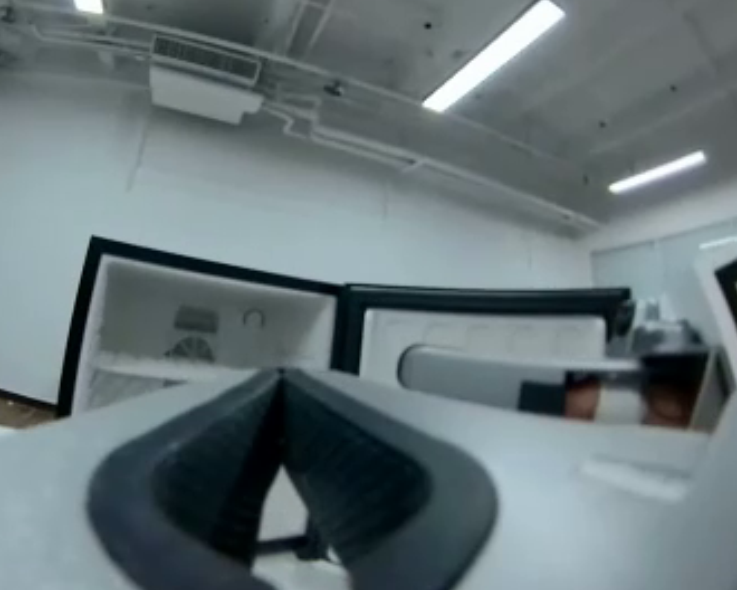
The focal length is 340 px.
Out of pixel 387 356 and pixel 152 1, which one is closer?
pixel 387 356

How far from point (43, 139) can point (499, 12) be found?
4279 mm

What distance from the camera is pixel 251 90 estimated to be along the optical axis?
2373 millimetres

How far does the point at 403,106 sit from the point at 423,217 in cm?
133.8

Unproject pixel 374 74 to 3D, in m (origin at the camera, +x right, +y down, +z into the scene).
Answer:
(0.170, -2.167, 2.980)

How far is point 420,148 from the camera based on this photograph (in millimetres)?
3580

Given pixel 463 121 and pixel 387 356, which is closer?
pixel 387 356

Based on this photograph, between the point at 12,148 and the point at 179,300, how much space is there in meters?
3.285

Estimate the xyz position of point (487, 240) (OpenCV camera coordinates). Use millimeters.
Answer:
(1605, -678, 4604)

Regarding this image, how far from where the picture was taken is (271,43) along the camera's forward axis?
2.354 metres

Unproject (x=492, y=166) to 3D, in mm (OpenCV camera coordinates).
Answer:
(1623, -1528, 4145)

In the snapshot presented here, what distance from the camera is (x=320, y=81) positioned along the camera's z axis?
8.799 ft

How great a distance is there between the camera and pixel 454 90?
7.925 ft

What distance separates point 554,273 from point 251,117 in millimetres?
5015

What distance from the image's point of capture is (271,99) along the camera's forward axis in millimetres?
2577

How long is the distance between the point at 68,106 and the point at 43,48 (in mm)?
704

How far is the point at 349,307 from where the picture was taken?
57.2 centimetres

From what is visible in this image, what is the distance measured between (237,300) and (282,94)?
105.71 inches

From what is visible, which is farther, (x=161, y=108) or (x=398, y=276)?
(x=398, y=276)

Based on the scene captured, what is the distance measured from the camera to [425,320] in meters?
0.527

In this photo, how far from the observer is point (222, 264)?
487 mm
